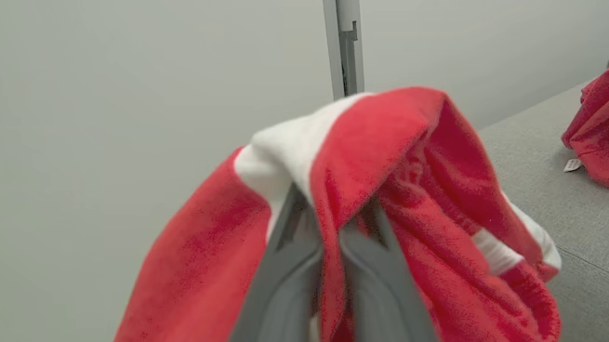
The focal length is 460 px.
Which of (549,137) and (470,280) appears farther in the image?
(549,137)

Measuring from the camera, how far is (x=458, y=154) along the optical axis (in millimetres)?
123

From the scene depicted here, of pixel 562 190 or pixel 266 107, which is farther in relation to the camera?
pixel 266 107

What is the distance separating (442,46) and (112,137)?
66.3 cm

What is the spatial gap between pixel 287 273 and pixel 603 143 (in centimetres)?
51.3

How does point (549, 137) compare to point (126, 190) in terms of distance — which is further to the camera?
point (126, 190)

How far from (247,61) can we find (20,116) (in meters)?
0.304

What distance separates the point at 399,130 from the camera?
9.3 centimetres

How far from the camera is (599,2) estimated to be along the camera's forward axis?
124.4 centimetres

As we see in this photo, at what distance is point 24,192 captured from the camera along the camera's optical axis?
1.936 feet

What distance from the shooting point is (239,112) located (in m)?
0.722

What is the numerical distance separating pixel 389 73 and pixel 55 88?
0.566 meters

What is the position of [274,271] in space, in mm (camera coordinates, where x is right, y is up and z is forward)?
(-5, -16, 75)

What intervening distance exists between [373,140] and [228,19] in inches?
24.54

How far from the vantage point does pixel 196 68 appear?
2.170 feet

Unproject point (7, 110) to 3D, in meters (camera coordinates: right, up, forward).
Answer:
(-0.344, 0.071, 0.551)

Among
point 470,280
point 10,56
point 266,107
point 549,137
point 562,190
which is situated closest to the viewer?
point 470,280

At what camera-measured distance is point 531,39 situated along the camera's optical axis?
1109 millimetres

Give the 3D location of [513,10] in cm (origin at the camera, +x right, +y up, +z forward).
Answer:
(50.0, 38.3, 103.0)

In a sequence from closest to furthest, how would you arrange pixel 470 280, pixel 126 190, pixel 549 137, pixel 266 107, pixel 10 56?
pixel 470 280, pixel 10 56, pixel 549 137, pixel 126 190, pixel 266 107

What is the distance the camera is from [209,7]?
2.105 feet

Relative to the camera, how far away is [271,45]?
0.716 metres

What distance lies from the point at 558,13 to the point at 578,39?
0.535ft
